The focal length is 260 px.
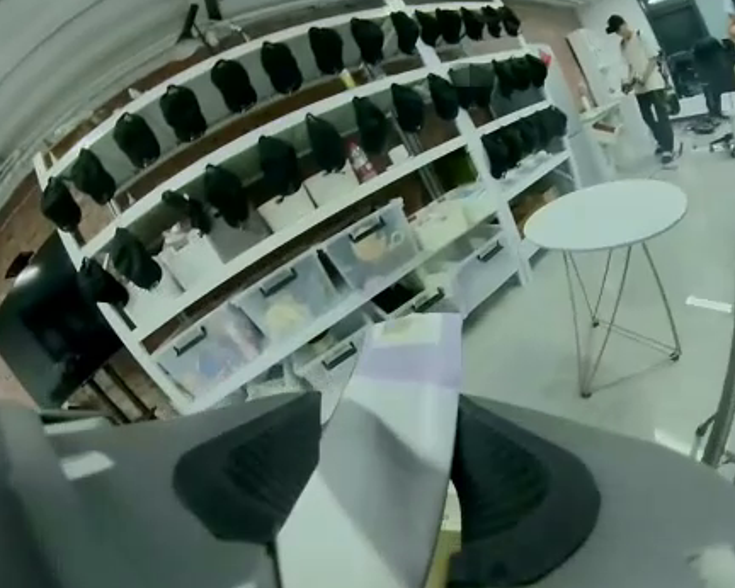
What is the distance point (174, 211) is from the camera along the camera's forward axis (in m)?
1.01

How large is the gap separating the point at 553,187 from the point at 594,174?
59.2cm

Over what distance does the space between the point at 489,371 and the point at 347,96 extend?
1.47 m

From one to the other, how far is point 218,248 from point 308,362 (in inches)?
26.25

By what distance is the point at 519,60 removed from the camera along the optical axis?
112.4cm

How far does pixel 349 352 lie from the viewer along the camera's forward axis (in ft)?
3.86

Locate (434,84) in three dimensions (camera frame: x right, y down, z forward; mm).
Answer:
(328, -1062, 1018)

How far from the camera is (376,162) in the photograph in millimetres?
1224

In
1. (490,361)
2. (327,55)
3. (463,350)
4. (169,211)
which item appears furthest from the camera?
(463,350)

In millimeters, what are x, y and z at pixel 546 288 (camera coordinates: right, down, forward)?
(1103, -20, 1360)

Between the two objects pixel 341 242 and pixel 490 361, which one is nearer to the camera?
pixel 341 242

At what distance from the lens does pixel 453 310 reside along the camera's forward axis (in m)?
1.28

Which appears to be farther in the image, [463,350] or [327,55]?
[463,350]

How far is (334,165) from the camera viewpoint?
100.5cm

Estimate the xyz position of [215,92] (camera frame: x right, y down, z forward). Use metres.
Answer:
(-0.754, -0.943, 0.919)

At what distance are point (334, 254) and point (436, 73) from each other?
110.1 centimetres

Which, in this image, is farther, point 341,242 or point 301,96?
point 301,96

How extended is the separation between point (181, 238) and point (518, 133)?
6.197 ft

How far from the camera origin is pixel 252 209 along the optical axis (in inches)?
41.22

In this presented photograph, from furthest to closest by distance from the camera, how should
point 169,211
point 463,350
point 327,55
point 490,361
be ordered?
point 463,350 > point 490,361 > point 169,211 > point 327,55

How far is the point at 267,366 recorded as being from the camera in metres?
1.13

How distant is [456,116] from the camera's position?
111.7 centimetres

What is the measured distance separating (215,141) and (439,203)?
1.46 metres
